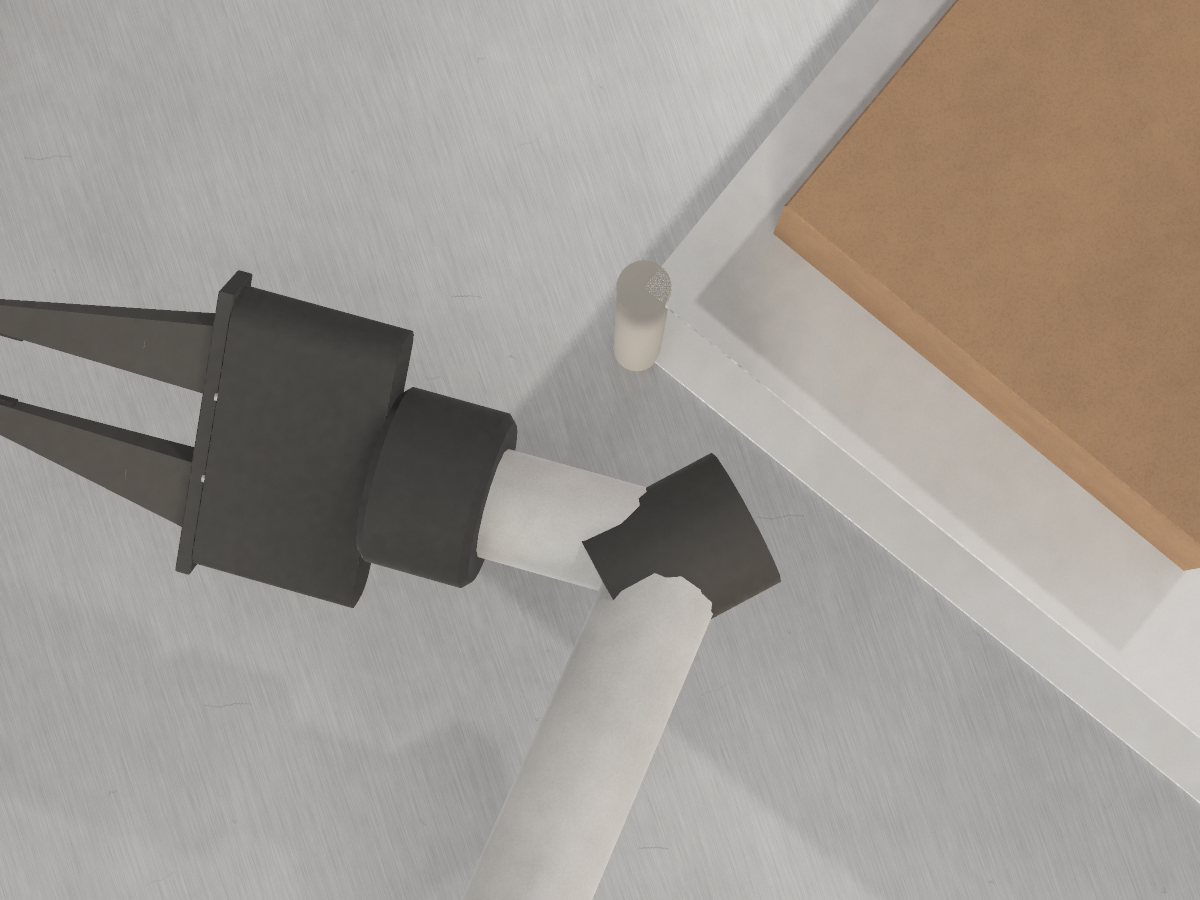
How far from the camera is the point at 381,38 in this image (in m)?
1.299

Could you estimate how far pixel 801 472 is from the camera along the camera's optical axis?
1.278 m

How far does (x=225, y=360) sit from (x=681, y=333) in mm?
299

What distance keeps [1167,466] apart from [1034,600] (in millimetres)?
88

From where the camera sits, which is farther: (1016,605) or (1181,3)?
(1016,605)

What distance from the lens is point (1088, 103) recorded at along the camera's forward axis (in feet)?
3.376

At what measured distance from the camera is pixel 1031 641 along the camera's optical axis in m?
1.272

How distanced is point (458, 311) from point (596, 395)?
0.238ft

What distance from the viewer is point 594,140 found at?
1.296 m

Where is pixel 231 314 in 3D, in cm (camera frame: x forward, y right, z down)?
(103.1, -13.2, -4.9)

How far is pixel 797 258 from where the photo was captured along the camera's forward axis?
1090 mm

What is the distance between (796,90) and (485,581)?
262mm

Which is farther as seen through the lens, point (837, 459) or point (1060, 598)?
point (837, 459)

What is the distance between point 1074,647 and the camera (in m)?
1.272

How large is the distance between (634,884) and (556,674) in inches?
3.89

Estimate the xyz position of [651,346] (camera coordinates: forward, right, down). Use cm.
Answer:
(120.2, 2.2, -4.3)

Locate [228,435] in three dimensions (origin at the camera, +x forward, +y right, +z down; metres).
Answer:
(1.051, -0.136, -0.005)

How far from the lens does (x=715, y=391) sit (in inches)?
50.43

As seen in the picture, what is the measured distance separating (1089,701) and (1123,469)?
0.274 m

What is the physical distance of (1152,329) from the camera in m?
1.023

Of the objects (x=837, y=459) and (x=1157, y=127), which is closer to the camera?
(x=1157, y=127)
